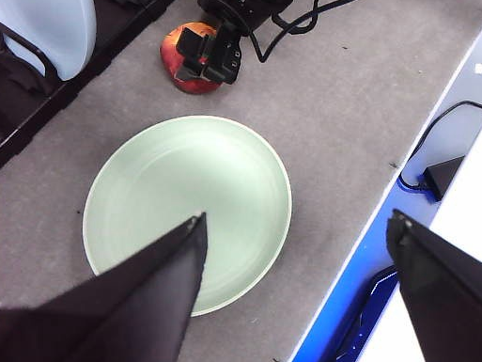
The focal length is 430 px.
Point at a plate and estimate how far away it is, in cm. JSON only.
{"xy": [190, 165], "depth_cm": 45.3}
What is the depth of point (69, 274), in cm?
42.2
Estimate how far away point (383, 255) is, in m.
1.171
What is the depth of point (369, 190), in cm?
44.4
